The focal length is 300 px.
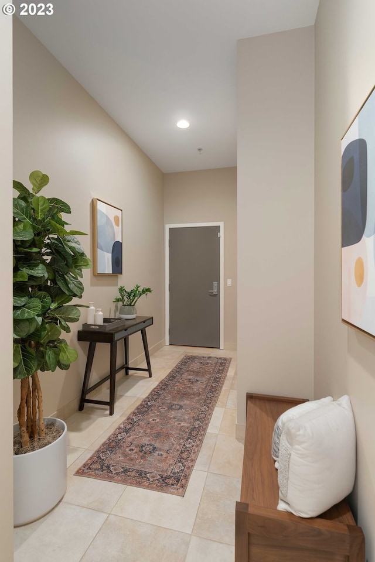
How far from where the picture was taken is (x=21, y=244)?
4.84ft

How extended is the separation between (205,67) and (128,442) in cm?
305

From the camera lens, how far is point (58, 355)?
1630 mm

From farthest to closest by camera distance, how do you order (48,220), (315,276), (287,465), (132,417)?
(132,417), (315,276), (48,220), (287,465)

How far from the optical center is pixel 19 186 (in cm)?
159

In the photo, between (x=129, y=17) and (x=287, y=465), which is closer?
(x=287, y=465)

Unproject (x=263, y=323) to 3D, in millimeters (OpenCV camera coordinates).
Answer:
(547, 304, 2172)

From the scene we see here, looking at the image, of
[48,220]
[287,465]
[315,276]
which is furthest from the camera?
[315,276]

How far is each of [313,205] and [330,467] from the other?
1582 millimetres

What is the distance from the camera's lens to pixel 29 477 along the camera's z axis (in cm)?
147

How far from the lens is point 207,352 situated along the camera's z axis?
4715 millimetres

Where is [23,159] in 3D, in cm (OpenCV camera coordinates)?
(-113, -84, 210)

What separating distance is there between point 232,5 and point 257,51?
13.0 inches

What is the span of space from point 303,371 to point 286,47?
2275mm

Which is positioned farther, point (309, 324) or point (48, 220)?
point (309, 324)

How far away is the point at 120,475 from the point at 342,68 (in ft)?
7.98

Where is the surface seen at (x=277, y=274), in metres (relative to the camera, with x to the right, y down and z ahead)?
(0.63, -0.05, 2.14)

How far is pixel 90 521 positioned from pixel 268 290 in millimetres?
1674

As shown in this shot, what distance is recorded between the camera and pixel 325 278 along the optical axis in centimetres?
170

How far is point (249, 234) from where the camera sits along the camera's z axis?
2184mm

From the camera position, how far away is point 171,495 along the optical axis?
1.67 m

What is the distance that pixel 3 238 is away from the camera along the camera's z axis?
1.10 meters

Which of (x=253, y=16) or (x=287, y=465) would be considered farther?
(x=253, y=16)
